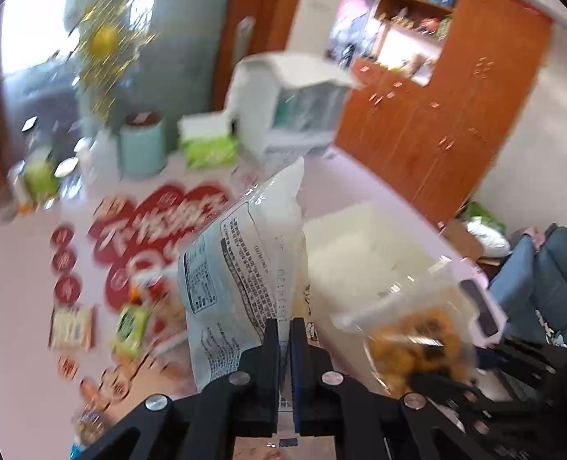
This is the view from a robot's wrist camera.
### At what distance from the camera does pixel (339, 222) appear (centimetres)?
Pixel (339, 222) sits about 47.2cm away.

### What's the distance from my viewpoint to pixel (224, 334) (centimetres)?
I'd estimate 13.5cm.

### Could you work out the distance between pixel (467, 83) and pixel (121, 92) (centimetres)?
approx 194.6cm

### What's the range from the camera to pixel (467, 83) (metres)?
Roughly 1.278m.

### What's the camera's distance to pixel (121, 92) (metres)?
The camera is 0.473m from pixel (121, 92).

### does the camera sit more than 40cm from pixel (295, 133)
Yes

